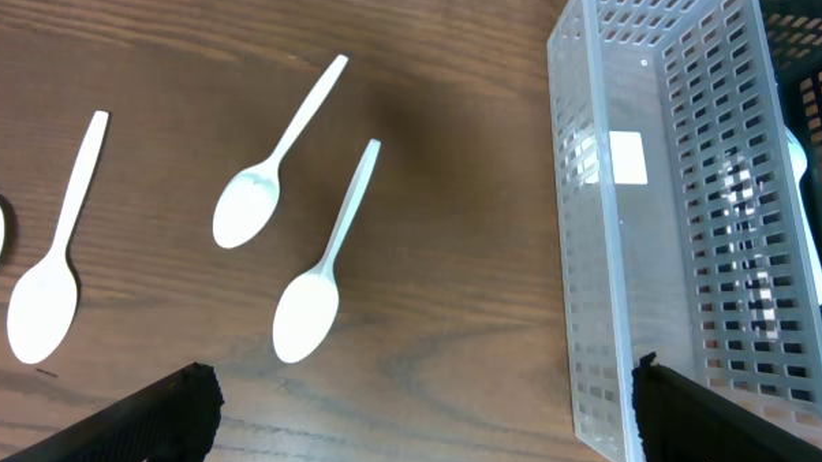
[INFO] distance, fingertips to the black basket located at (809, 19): 44 centimetres
